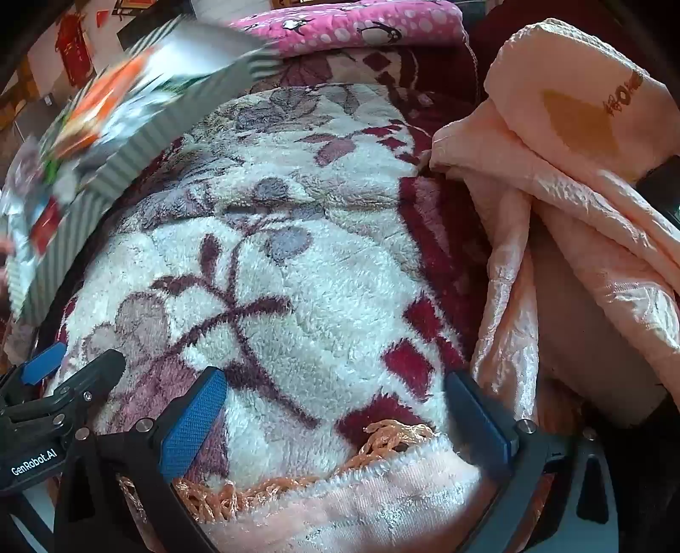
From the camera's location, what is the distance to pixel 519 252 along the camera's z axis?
0.102 m

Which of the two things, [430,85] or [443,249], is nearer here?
[443,249]

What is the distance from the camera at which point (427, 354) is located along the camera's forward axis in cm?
10.2

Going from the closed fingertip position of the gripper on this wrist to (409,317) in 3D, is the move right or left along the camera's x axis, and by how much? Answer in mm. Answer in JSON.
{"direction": "right", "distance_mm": 31}

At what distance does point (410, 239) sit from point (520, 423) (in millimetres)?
101

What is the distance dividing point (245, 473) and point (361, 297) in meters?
0.088

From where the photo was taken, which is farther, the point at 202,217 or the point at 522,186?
the point at 202,217

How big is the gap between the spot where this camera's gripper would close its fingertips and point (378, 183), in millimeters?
111

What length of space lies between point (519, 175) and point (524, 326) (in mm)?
72

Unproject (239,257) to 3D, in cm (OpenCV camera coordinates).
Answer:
(-5.2, -1.9, 13.2)

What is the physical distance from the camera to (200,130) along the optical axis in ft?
0.937

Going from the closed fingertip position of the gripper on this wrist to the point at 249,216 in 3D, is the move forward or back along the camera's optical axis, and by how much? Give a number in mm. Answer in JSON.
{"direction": "forward", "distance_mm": 21}

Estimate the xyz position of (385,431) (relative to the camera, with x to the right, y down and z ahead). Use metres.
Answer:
(0.018, 0.049, 0.082)

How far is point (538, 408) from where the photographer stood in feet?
0.271

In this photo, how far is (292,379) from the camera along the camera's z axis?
3.84 inches

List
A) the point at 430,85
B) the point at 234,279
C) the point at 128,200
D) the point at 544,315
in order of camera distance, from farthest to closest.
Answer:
1. the point at 430,85
2. the point at 128,200
3. the point at 234,279
4. the point at 544,315

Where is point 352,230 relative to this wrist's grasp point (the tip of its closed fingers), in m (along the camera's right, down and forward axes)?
(0.007, -0.070, 0.005)

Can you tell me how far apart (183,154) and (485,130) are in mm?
317

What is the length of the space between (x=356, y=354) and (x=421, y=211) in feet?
0.299

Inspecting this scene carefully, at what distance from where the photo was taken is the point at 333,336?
10.3 centimetres

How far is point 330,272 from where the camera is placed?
0.391 ft

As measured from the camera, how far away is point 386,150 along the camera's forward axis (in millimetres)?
197

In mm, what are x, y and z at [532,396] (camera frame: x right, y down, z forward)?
(77, 41, 75)

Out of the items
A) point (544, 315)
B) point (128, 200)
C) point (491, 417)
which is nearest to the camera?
point (491, 417)

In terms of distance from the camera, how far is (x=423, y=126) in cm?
24.3

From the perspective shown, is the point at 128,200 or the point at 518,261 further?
the point at 128,200
